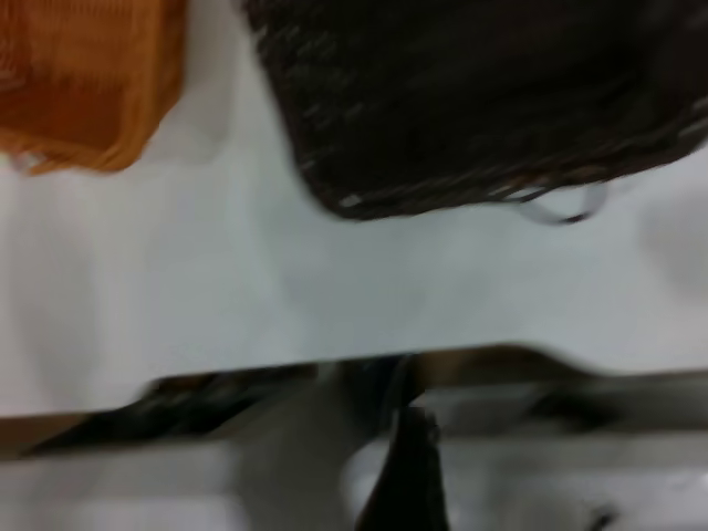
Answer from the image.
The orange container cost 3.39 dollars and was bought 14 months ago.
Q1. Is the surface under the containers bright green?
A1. No, it's white.

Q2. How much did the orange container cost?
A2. The orange container cost 3.39 dollars.

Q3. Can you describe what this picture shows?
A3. A blurry view looking down at a white surface with a dark woven container and part of an orange one on it, and a cluttered area beyond the surface's edge.

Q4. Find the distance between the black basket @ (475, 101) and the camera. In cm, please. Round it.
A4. 39

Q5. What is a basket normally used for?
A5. Holding or carrying things.

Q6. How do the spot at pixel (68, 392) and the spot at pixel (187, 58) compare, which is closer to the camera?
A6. spot at pixel (187, 58)

